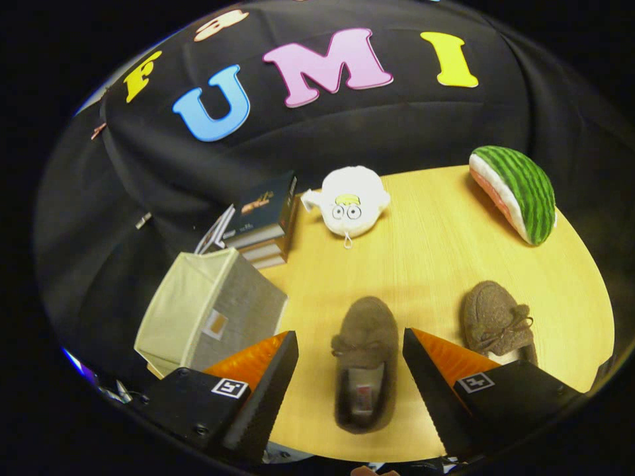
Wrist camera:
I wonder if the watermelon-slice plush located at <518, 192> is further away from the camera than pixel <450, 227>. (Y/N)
N
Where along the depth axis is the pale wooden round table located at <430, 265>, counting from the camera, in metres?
0.343 meters
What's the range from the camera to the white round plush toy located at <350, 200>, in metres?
0.433 meters
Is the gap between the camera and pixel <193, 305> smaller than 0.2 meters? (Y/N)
N
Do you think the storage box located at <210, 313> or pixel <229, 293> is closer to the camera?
the storage box located at <210, 313>
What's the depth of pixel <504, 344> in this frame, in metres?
0.144 meters
